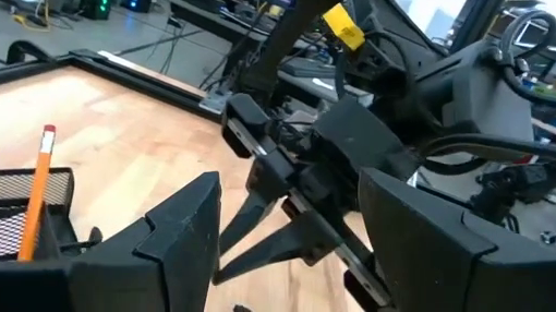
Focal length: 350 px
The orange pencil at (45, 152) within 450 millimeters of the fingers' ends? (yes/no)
yes
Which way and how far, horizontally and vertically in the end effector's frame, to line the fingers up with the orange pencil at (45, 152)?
147 millimeters to the left; 43 millimeters down
